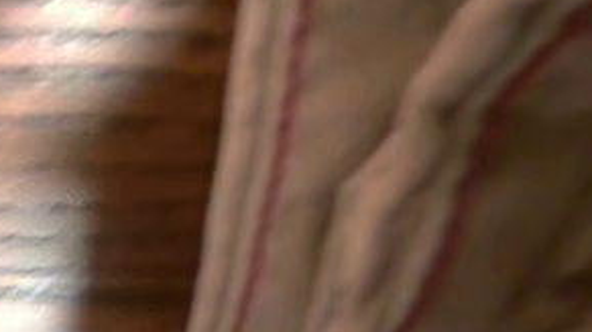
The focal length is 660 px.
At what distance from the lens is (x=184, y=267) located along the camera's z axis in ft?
0.293

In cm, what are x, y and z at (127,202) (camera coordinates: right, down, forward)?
(-2.1, 0.5, 8.2)

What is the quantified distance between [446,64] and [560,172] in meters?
0.024

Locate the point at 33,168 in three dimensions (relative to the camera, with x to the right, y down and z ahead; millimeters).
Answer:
(-31, 0, 75)

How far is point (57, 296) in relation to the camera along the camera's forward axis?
0.083 meters

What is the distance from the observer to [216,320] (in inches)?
3.56

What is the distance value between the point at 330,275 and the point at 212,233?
0.017 m

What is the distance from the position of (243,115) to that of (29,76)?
2.5cm

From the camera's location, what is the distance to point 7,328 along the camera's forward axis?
0.082 m

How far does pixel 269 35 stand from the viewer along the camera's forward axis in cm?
7.7

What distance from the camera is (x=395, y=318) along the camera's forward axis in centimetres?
9.4

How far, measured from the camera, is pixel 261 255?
0.088m

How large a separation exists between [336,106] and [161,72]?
2.1 centimetres

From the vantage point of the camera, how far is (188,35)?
0.077 meters

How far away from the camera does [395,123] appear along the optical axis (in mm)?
84

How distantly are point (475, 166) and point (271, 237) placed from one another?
0.090 ft

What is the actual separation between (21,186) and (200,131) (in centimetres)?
2.2

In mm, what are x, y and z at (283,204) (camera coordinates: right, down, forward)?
(-2, 5, 86)
